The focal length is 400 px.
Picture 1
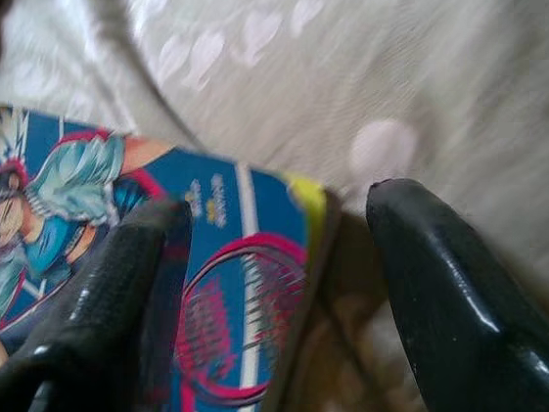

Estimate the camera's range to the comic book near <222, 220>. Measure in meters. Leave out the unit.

0.12

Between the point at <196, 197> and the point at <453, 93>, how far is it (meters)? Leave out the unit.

0.08

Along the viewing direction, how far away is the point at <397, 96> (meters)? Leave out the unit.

0.11

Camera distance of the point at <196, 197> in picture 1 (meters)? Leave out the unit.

0.13

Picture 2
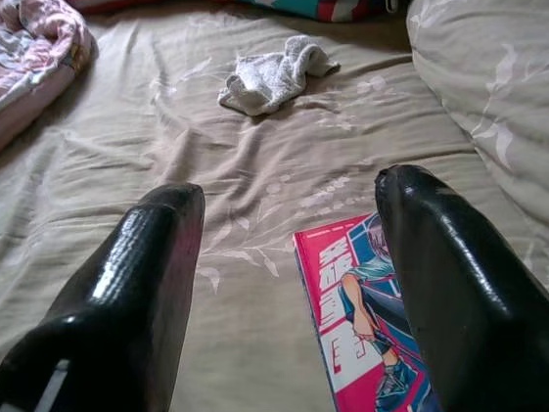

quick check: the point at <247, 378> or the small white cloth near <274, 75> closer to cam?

point at <247, 378>

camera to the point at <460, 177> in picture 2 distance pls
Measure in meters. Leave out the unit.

0.41

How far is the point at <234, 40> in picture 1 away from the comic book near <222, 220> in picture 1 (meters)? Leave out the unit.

0.07

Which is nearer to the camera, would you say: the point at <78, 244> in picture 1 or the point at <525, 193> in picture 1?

point at <525, 193> in picture 1

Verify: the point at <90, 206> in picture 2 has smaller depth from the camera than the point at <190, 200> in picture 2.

No.

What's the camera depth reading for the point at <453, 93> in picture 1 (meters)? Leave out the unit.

0.10

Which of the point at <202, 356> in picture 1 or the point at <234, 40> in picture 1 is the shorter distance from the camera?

point at <202, 356> in picture 1

